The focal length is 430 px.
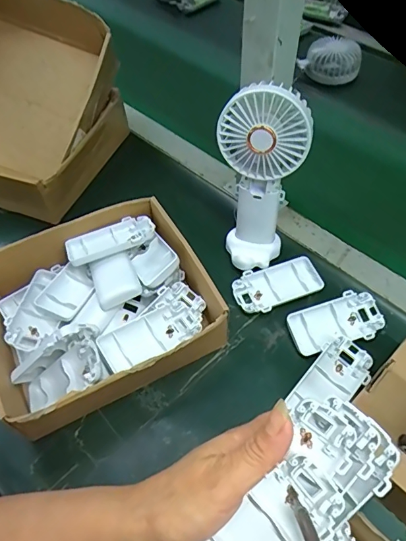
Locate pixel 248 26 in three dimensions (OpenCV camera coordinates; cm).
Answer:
(4.0, -21.4, 38.1)

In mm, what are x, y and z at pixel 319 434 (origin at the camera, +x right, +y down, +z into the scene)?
(76, 106, 281)

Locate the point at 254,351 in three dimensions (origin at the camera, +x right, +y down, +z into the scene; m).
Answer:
(0.053, 0.083, 0.444)

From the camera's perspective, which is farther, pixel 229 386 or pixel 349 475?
pixel 229 386

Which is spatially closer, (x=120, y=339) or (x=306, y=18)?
(x=120, y=339)

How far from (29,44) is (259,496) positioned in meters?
0.606

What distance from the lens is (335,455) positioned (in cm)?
27.5

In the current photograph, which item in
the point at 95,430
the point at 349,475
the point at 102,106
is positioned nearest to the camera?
the point at 349,475

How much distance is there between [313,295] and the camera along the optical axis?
0.473 metres

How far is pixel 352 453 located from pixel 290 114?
278mm

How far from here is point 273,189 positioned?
450mm

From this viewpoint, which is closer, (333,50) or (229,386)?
(229,386)

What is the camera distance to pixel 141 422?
0.407 m

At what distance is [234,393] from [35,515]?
199mm

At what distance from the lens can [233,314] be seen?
0.464m

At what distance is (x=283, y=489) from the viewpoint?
10.70 inches

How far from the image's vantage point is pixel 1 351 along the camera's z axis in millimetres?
409

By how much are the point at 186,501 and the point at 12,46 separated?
0.600 meters

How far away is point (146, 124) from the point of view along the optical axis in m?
0.640

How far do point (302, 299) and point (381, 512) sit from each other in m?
0.208

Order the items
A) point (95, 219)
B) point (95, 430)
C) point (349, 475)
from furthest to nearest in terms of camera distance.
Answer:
point (95, 219), point (95, 430), point (349, 475)

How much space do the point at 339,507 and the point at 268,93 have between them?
319 mm

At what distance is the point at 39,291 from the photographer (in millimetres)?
454
